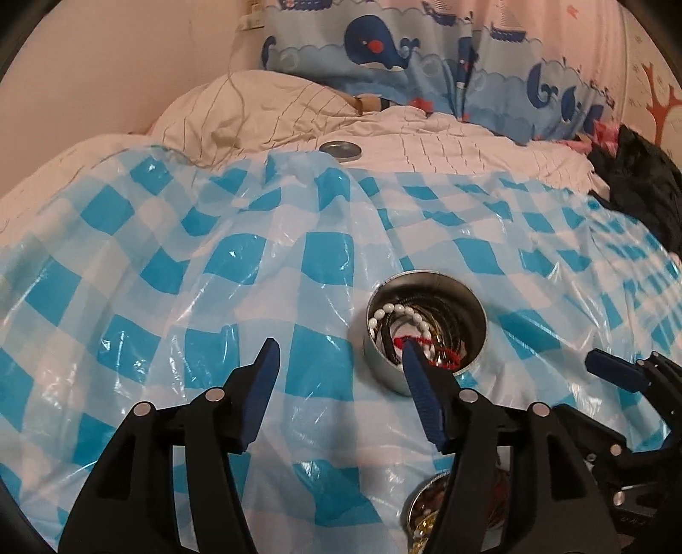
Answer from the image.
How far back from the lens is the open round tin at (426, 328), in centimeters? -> 22.8
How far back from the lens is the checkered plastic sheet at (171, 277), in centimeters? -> 26.7
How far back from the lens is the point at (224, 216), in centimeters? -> 35.1
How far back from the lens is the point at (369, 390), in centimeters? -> 19.7
